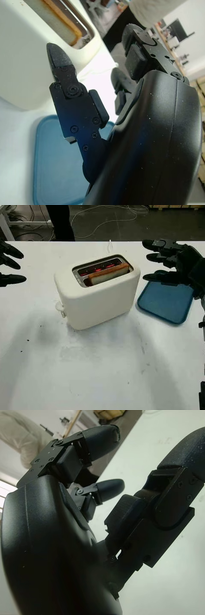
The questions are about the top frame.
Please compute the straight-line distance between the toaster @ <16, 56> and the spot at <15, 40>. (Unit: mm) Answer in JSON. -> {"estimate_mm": 22}
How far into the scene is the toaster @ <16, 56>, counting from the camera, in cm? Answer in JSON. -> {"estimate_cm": 16.4}
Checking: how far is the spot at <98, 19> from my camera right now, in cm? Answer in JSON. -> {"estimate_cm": 225.7}
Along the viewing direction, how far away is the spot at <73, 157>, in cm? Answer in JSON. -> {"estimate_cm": 27.4}
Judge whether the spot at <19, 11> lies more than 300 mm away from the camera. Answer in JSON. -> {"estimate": false}
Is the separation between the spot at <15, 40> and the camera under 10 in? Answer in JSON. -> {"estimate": true}
